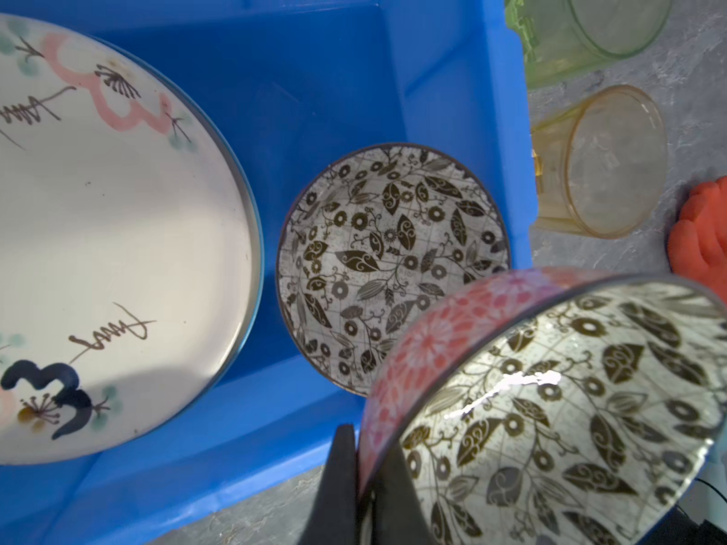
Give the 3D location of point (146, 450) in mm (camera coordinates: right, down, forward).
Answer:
(-119, 92, 169)

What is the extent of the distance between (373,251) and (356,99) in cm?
10.7

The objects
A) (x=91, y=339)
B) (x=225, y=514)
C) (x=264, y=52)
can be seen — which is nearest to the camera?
(x=91, y=339)

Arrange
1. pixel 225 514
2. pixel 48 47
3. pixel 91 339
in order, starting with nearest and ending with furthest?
pixel 48 47
pixel 91 339
pixel 225 514

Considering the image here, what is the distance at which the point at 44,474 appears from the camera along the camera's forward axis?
17.0cm

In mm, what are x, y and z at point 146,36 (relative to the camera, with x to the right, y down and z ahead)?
(-129, -130, 178)

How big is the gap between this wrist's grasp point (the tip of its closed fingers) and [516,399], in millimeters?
79

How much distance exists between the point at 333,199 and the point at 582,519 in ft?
0.539

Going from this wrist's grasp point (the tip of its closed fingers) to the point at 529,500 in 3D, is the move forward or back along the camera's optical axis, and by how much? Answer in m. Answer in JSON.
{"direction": "forward", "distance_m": 0.030}

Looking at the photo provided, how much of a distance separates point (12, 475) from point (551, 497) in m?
0.283

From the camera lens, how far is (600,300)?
0.104 metres

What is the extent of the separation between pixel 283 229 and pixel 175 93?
87 millimetres

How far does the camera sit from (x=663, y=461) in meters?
0.109

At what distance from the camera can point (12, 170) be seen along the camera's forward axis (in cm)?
14.9

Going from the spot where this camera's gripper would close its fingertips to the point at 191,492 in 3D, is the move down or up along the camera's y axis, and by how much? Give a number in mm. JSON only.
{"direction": "down", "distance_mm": 43}

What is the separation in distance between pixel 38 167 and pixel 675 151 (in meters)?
0.526

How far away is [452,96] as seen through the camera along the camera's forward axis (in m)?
0.173

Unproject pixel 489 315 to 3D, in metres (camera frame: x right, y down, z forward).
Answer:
(0.029, 0.009, 0.071)

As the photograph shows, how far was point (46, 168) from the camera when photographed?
15.2 centimetres

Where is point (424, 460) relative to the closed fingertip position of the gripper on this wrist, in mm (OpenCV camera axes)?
(26, 20, 29)

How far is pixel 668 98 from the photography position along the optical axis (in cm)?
31.2

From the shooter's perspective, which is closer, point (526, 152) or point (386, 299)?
point (526, 152)

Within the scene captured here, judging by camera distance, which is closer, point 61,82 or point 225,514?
point 61,82

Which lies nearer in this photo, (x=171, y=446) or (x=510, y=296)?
(x=510, y=296)

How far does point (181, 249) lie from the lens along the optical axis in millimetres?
170

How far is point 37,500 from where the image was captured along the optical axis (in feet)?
0.505

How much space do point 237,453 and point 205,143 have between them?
148 mm
